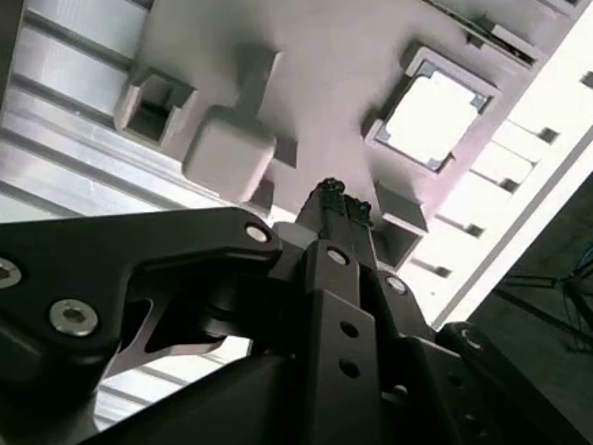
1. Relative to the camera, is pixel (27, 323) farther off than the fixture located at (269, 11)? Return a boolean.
False
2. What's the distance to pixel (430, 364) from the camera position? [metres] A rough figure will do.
About 0.09 m.
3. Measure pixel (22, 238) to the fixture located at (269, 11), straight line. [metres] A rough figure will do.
About 0.26 m.
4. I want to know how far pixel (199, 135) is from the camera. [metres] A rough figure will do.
About 0.20 m.
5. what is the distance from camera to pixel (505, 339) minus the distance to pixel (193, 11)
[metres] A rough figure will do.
About 1.17 m.
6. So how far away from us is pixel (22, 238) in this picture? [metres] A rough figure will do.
About 0.08 m.
